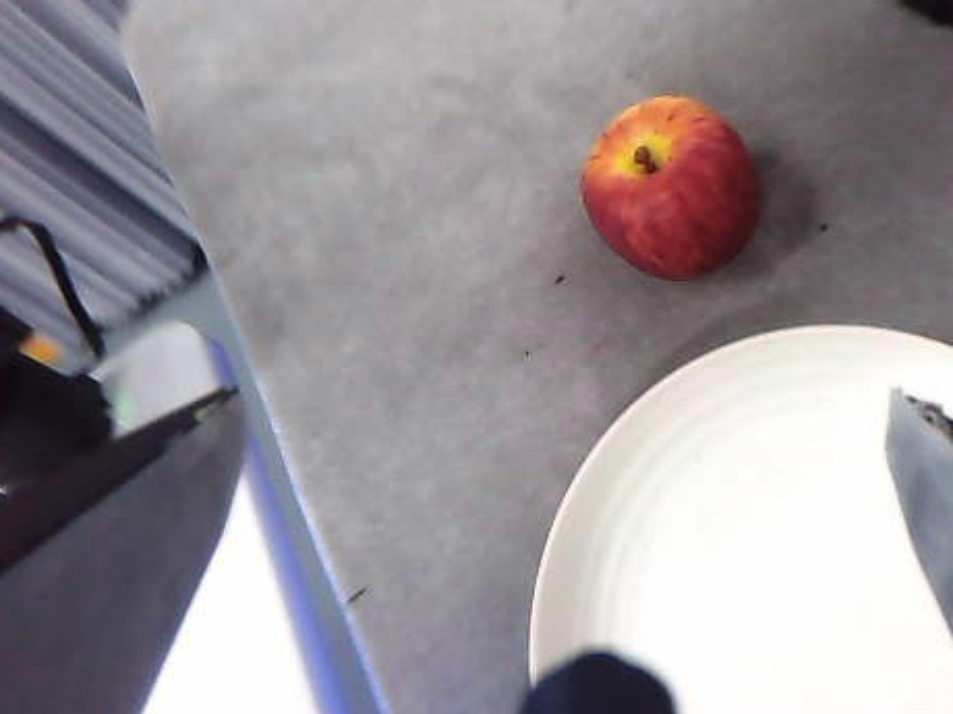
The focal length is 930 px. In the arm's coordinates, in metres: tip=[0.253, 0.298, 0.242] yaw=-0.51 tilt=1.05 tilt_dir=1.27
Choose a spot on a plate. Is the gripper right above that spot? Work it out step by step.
Plate: pixel (730, 551)
Going straight down, the gripper lands at: (815, 707)
Error right in the image ≈ -0.022 m
Error up in the image ≈ 0.052 m
Image right, in the arm's axes = (cos(yaw), sin(yaw)) = (cos(-0.51), sin(-0.51)) = (0.873, -0.488)
Image up, in the arm's axes = (-sin(yaw), cos(yaw)) = (0.488, 0.873)
Move = error right × image right + error up × image up = -0.022 × (0.873, -0.488) + 0.052 × (0.488, 0.873) = (0.006, 0.056) m
Goal = tip + move = (0.253, 0.298) + (0.006, 0.056) = (0.259, 0.354) m
Distance to move = √(0.006² + 0.056²) = 0.056 m
Lined up (within 0.02 m)? 0.056 ≥ 0.02, so no
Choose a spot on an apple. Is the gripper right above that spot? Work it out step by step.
Apple: pixel (670, 185)
Going straight down, the gripper lands at: (815, 707)
Error right in the image ≈ -0.021 m
Error up in the image ≈ 0.171 m
Image right, in the arm's axes = (cos(yaw), sin(yaw)) = (cos(-0.51), sin(-0.51)) = (0.873, -0.488)
Image up, in the arm's axes = (-sin(yaw), cos(yaw)) = (0.488, 0.873)
Move = error right × image right + error up × image up = -0.021 × (0.873, -0.488) + 0.171 × (0.488, 0.873) = (0.065, 0.160) m
Goal = tip + move = (0.253, 0.298) + (0.065, 0.160) = (0.318, 0.458) m
Distance to move = √(0.065² + 0.160²) = 0.173 m
Lined up (within 0.02 m)? 0.173 ≥ 0.02, so no
